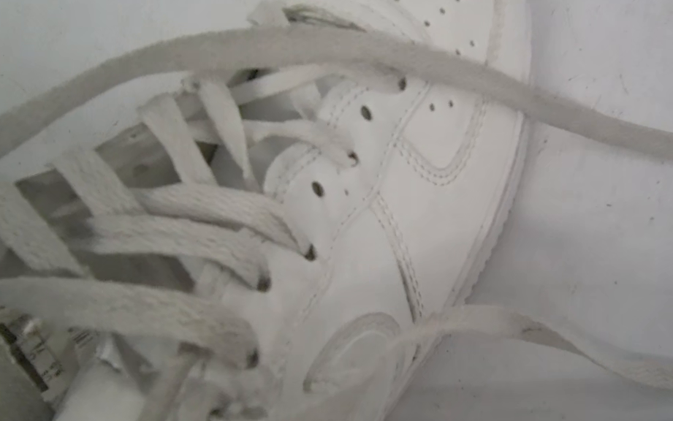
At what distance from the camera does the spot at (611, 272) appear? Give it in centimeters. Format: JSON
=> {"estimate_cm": 16.3}
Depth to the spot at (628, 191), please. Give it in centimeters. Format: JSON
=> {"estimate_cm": 16.9}
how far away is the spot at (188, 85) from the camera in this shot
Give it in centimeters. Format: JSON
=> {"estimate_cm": 12.4}
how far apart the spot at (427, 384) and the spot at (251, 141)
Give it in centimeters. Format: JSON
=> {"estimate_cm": 10.1}
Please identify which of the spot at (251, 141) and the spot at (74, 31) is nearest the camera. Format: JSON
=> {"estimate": "spot at (251, 141)"}
